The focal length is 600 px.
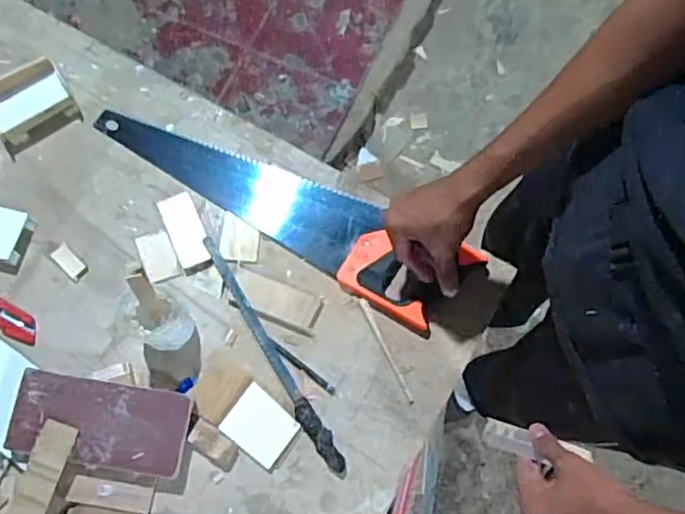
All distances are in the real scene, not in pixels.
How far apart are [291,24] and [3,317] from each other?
1.069 meters

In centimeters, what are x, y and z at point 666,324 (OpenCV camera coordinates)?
(22.0, 4.6, 42.8)

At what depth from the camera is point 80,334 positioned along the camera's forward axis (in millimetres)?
711

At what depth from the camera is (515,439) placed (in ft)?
1.997

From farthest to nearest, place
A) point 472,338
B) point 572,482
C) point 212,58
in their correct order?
point 212,58 → point 472,338 → point 572,482

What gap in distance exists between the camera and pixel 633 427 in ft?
1.720

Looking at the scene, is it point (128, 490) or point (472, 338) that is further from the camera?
point (472, 338)

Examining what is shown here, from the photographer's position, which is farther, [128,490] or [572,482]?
[128,490]

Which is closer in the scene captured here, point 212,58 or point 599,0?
point 212,58

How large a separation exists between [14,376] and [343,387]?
1.268ft

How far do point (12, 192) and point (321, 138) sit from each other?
31.03 inches

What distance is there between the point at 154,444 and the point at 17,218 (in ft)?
1.104

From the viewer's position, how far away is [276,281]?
73.2 centimetres

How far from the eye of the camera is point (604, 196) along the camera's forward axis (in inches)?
19.36

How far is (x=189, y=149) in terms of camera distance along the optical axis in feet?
2.567

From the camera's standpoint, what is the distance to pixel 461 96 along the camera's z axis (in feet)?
5.174

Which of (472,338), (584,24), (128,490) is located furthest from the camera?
(584,24)

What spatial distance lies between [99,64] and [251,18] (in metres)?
0.780

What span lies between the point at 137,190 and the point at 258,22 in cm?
89.4

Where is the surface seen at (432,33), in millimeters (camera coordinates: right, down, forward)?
(232, -585, 1614)

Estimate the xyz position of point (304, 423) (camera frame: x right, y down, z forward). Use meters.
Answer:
(-0.043, 0.189, 0.684)

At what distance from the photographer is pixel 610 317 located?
0.495 m

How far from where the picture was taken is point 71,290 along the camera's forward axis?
727 millimetres
